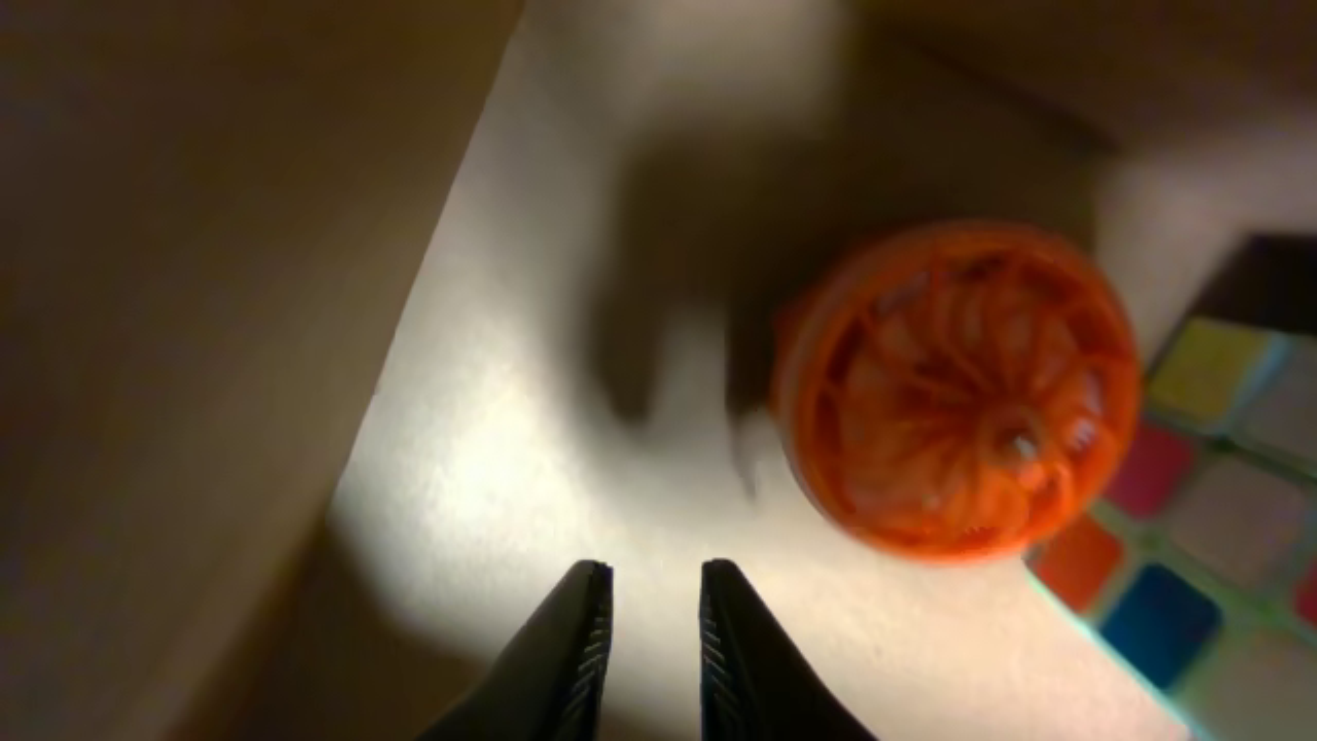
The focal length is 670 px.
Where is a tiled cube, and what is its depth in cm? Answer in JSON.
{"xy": [1241, 507], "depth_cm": 9.5}
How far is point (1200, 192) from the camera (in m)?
0.111
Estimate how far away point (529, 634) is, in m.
0.070
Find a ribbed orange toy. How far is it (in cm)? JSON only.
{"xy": [957, 369], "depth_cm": 9.4}
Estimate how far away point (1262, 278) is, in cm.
11.6
